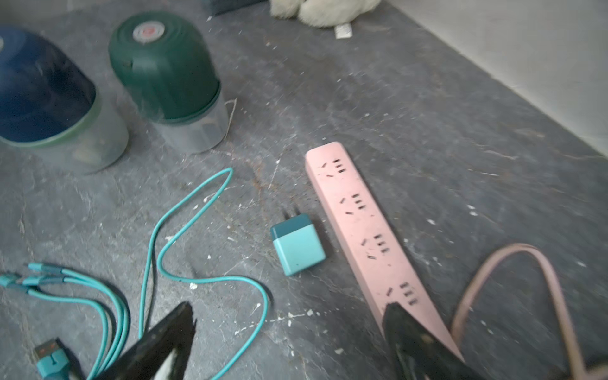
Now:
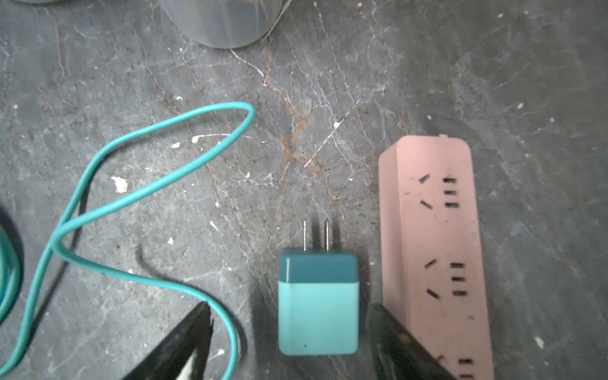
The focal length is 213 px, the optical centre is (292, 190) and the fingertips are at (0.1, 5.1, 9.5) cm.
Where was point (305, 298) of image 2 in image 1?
[287, 240]
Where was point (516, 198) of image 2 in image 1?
[385, 157]
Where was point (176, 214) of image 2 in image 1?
[207, 241]
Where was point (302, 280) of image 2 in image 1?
[283, 234]
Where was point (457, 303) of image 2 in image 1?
[362, 212]
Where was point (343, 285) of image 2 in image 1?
[305, 227]
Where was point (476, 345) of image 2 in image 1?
[380, 227]
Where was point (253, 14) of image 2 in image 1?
[216, 128]
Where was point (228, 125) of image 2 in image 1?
[220, 185]
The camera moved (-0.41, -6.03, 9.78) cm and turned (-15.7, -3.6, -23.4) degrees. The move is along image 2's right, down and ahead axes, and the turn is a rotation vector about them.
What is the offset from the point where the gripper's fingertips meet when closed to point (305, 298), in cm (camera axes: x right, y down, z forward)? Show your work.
In image 1: (287, 240)
Lens distortion: small
Without the rotation = (287, 240) rotated by (15.7, 3.6, 23.4) degrees = (293, 179)
Shift in y = 179 - 298 = -119 px
Pixels from centre = 179 - 190 = -11 px
Depth = (focal length * move down - pixels from centre * move ahead) / shift = (213 * (-6.03) - (-11) * 9.78) / (-119) = (-1284.39 - (-107.58)) / (-119) = -1176.81 / (-119) = 9.9 cm
Right of the camera ~ 0.6 cm
Down from the camera ~ 4.7 cm
From the fingertips = (right, down, depth) - fingertips = (0.6, 4.7, 9.9) - (0.1, 5.1, 9.5) = (0.5, -0.4, 0.4) cm
Between the fingers? yes
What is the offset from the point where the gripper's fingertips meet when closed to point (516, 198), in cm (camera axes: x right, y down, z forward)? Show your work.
In image 1: (385, 157)
Lens distortion: small
Without the rotation = (385, 157) rotated by (15.7, 3.6, 23.4) degrees = (426, 141)
Shift in x = 426 - 516 = -90 px
Pixels from centre = 426 - 292 = 134 px
Depth = (focal length * move right - pixels from centre * move ahead) / shift = (213 * (-0.41) - 134 * 9.78) / (-90) = (-87.33 - 1310.52) / (-90) = -1397.85 / (-90) = 15.5 cm
Right of the camera = (x - centre x) * depth / focal length = (516 - 292) * 15.5 / 213 = 16.3 cm
Down from the camera = (y - centre y) * depth / focal length = (198 - 190) * 15.5 / 213 = 0.6 cm
From the fingertips = (right, down, depth) - fingertips = (16.3, 0.6, 15.5) - (0.1, 5.1, 9.5) = (16.2, -4.5, 6.0) cm
Between the fingers? no
